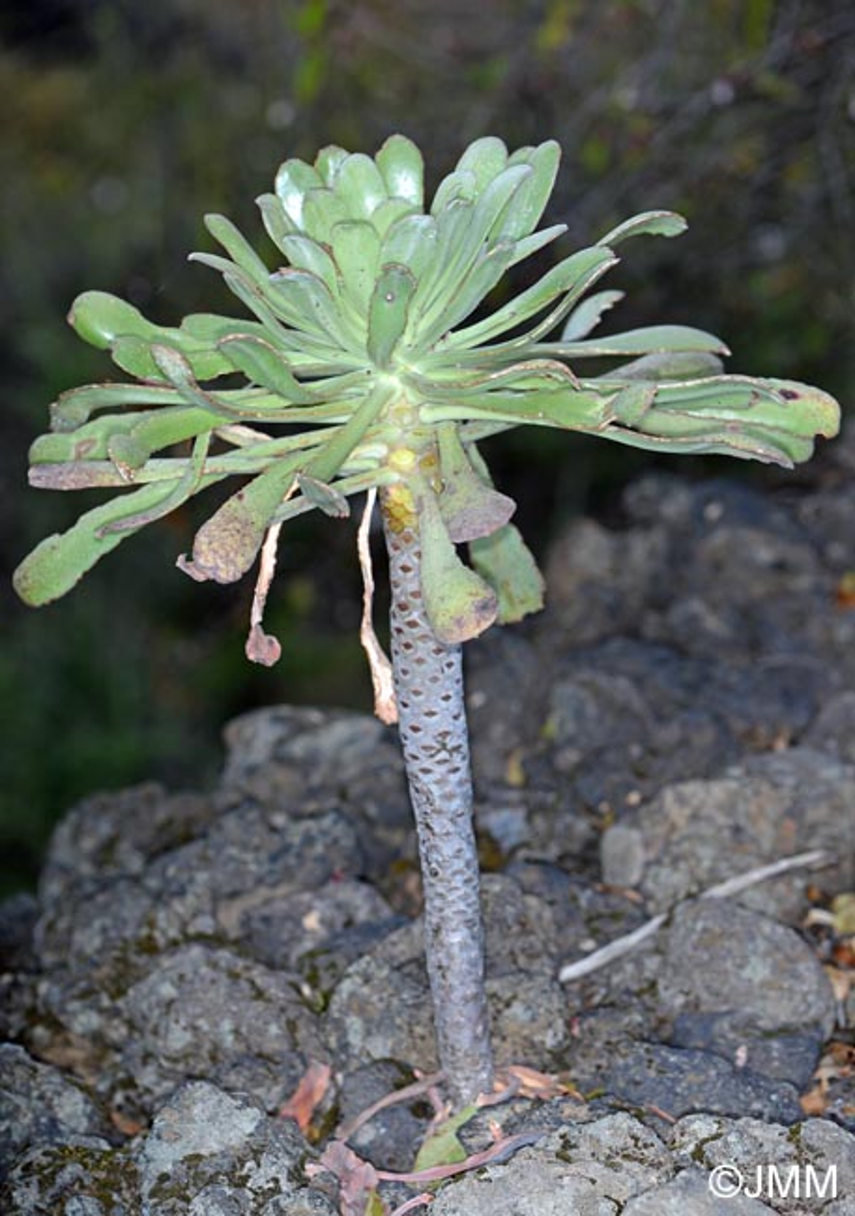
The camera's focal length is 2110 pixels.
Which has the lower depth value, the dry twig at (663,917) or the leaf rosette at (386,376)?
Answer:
The leaf rosette.
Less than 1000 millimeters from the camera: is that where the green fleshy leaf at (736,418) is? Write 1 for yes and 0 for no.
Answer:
1
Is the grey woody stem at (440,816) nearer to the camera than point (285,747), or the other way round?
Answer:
Pretty sure it's the grey woody stem at (440,816).
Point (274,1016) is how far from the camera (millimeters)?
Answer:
762 millimeters or so.
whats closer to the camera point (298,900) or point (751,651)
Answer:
Point (298,900) is closest.
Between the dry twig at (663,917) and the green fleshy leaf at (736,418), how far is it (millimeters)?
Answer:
Somewhere around 221 millimeters.
